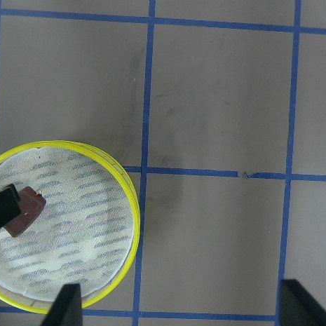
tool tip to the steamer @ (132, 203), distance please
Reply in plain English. Measured from the fingertips, the steamer @ (132, 203) is 10.1 inches away.
